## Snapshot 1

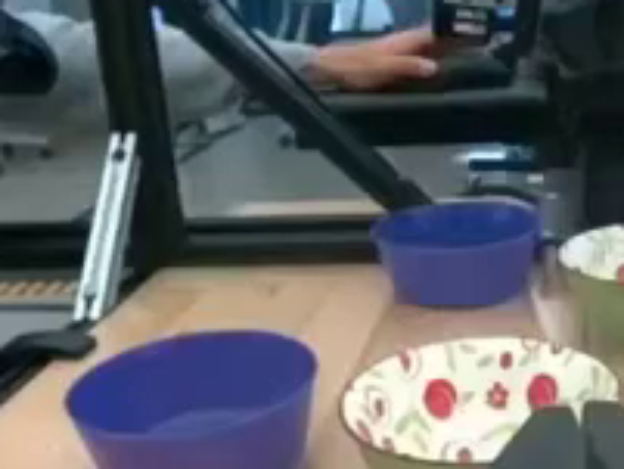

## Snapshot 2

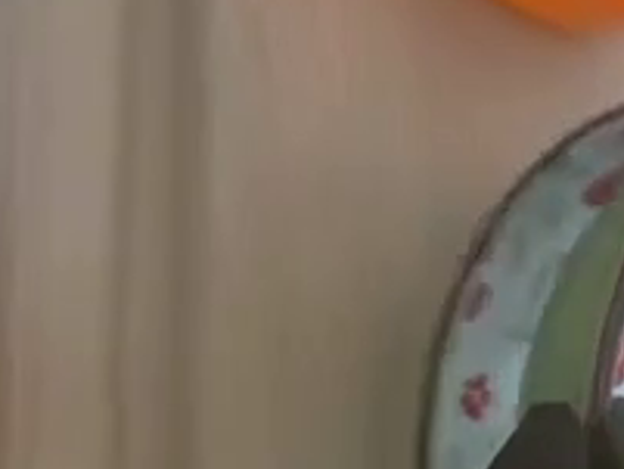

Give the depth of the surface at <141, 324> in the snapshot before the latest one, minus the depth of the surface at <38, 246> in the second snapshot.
487 millimeters
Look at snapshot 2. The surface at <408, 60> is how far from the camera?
241 millimeters
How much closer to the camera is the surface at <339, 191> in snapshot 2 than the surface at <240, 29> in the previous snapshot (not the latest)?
551 millimeters
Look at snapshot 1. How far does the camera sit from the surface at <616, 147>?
712 millimeters
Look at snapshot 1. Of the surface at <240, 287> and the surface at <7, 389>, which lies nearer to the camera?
the surface at <7, 389>
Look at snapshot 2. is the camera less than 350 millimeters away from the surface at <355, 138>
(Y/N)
Y
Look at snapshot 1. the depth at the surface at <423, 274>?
671 millimeters
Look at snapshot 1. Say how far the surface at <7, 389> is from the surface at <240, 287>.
186 millimeters
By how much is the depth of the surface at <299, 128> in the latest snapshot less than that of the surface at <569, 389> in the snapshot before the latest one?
238 millimeters
